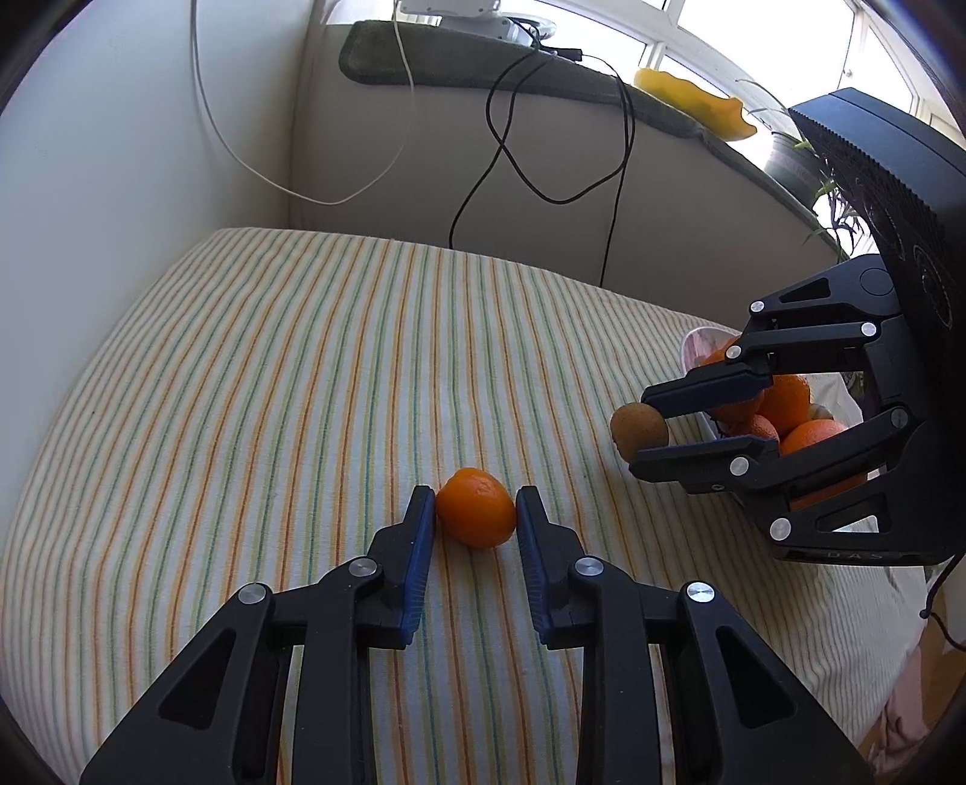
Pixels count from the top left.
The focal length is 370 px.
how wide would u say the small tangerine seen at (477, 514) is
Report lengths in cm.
2.8

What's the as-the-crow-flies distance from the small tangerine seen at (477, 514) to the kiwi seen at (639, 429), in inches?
2.9

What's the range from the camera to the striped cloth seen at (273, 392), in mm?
138

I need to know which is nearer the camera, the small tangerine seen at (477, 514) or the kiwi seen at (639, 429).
small tangerine

